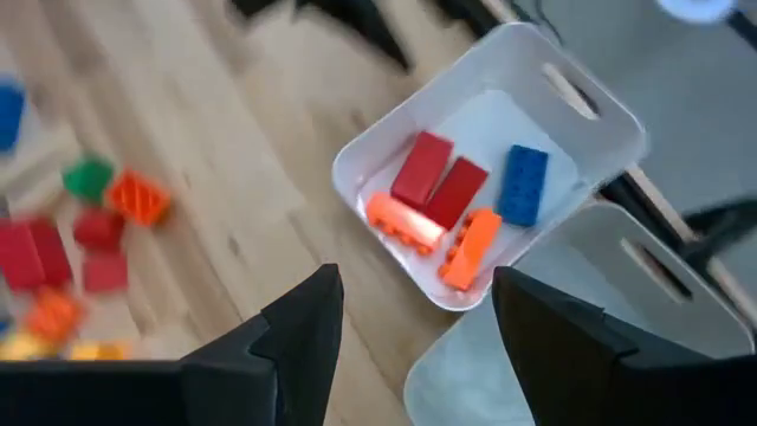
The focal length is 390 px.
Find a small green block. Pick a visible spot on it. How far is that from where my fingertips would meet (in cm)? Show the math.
Where the fingertips would meet: at (422, 281), depth ≈ 10.9 cm
Small green block: at (88, 176), depth ≈ 32.3 cm
Ahead = object depth - fingertip depth = 32.3 - 10.9 = 21.4 cm
Right of the fingertips ≈ -26.1 cm
Down from the fingertips ≈ -5.1 cm
Total distance = sqrt(ahead^2 + right^2 + down^2) = sqrt(21.4^2 + (-26.1)^2 + (-5.1)^2) = 34.1 cm
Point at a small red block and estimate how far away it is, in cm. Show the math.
Pixel: (107, 268)
Edge pixels: (105, 253), (105, 291)
Span in the image = 291 - 253 = 38 px
Real span ≈ 3.1 cm
Distance from the camera = focal length * real span / span in the image = 390 * 3.1 / 38 = 31.8 cm
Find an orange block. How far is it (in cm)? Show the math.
Pixel: (458, 271)
Edge pixels: (451, 286), (489, 208)
Span in the image = sqrt((489 - 451)^2 + (286 - 208)^2) = 87 px
Real span ≈ 6.9 cm
Distance from the camera = focal length * real span / span in the image = 390 * 6.9 / 87 = 30.9 cm
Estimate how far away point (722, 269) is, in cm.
29.4
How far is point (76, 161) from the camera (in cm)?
33.6
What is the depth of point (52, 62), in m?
0.376
